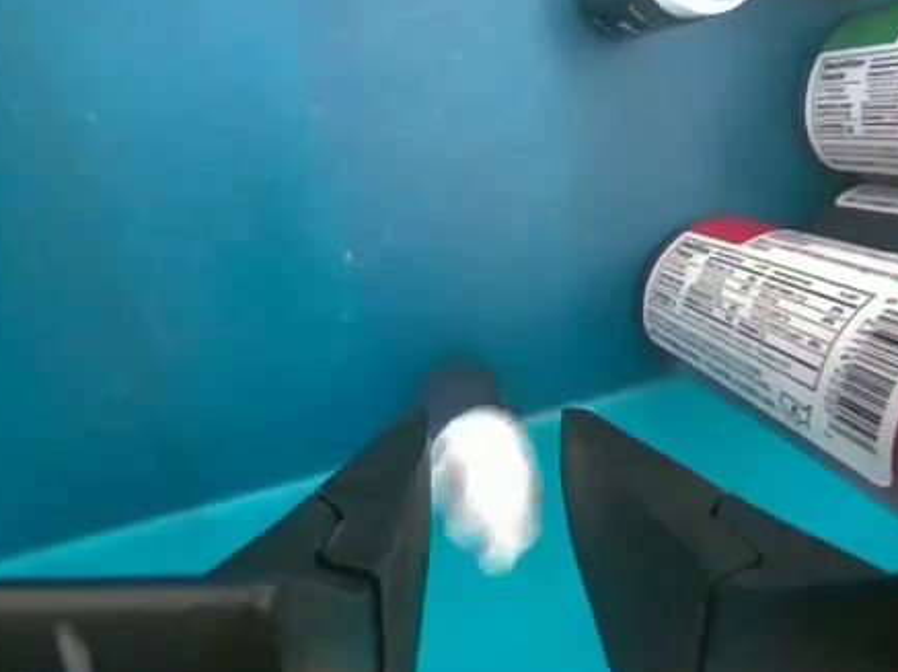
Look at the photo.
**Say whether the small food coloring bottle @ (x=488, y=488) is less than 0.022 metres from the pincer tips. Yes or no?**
yes

